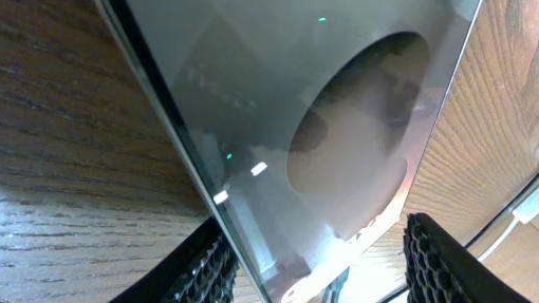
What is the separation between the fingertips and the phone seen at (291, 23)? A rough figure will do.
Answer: ~6 cm
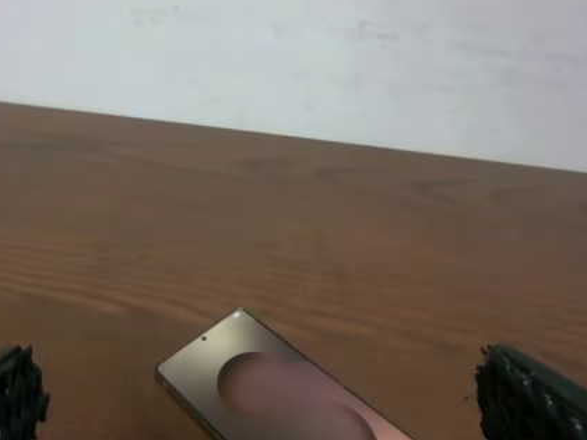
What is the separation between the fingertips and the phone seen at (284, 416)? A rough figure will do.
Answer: ~18 cm
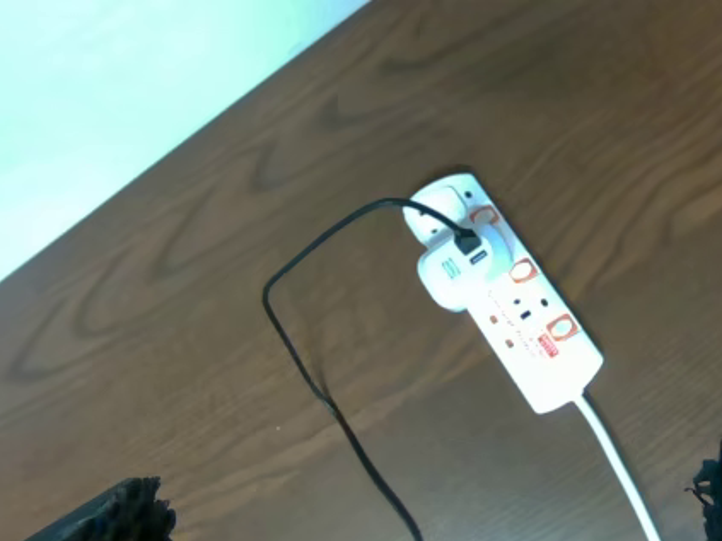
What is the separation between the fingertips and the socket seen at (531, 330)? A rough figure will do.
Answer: ~34 cm
